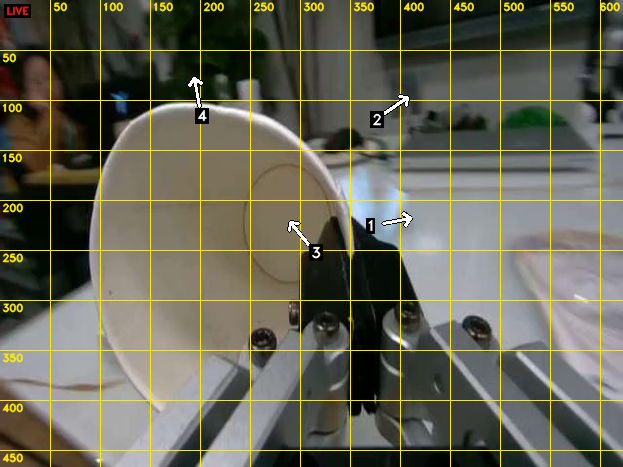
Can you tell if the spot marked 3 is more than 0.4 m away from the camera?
no
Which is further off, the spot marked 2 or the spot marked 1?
the spot marked 2
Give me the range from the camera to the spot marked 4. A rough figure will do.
roughly 2.3 m
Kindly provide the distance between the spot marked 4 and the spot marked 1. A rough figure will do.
roughly 2.3 m
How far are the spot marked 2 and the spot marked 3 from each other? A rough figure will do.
roughly 1.8 m
